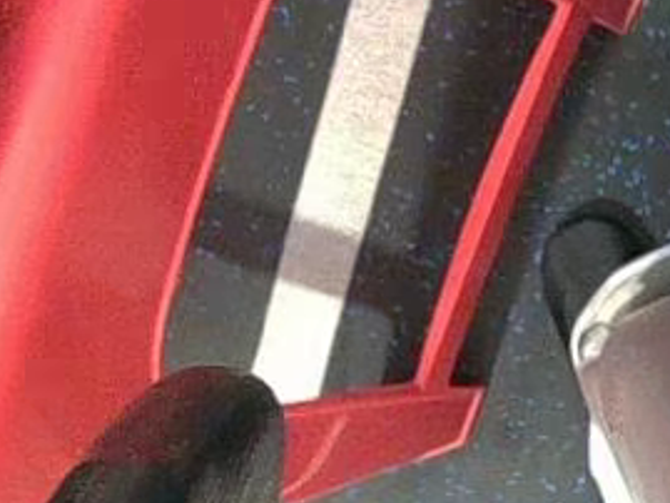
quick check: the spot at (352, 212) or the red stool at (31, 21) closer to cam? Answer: The red stool at (31, 21)
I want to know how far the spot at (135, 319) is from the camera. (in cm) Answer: 24.7 cm
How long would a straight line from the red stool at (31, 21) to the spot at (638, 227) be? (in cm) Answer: 47.4 cm
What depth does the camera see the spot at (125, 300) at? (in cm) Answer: 24.1 cm
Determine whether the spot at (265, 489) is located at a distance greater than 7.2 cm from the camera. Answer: Yes
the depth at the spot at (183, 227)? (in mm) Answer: 251 mm
